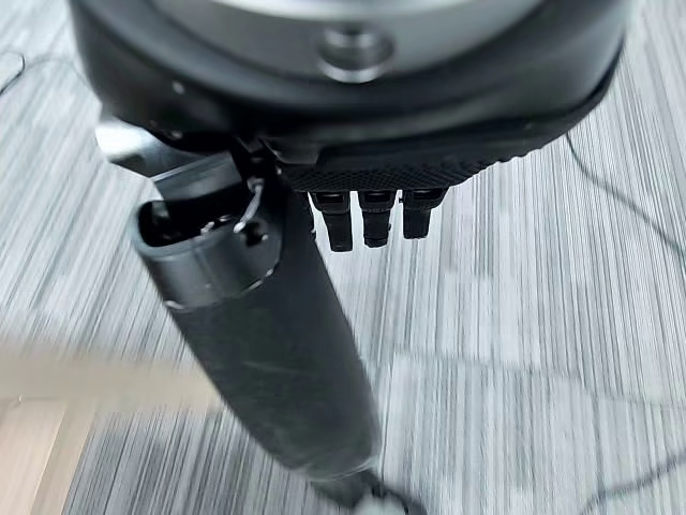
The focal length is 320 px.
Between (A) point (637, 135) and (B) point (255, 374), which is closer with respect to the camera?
(B) point (255, 374)

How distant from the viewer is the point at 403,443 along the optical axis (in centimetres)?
55.5

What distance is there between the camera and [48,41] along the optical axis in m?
0.893

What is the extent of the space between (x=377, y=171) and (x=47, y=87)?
118.4 cm

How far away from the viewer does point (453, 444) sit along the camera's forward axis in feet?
1.812

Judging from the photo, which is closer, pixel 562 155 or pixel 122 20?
pixel 122 20

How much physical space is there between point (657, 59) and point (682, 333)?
2.334ft

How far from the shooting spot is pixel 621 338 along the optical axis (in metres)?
0.599

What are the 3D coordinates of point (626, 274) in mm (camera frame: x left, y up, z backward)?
(-555, -10, -632)

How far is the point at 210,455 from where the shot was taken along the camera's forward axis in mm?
566

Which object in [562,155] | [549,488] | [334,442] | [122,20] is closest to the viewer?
[122,20]

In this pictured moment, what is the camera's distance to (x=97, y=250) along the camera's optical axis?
0.692 meters

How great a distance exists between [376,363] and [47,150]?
91.8 cm

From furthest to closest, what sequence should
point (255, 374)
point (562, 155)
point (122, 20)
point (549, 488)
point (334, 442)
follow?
point (562, 155)
point (549, 488)
point (334, 442)
point (255, 374)
point (122, 20)

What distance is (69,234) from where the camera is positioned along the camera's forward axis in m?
0.707

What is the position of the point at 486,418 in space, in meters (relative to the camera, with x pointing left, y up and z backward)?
(-0.249, -0.258, -0.560)

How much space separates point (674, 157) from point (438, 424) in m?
0.801

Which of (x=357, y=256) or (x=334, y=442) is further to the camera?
(x=357, y=256)

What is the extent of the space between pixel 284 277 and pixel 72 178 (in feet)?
3.086

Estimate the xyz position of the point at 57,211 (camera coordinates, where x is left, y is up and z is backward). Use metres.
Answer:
(0.637, 0.128, -0.726)

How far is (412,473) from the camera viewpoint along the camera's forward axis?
1.779 feet

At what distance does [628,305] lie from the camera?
615 mm

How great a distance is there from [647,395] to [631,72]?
77.5cm
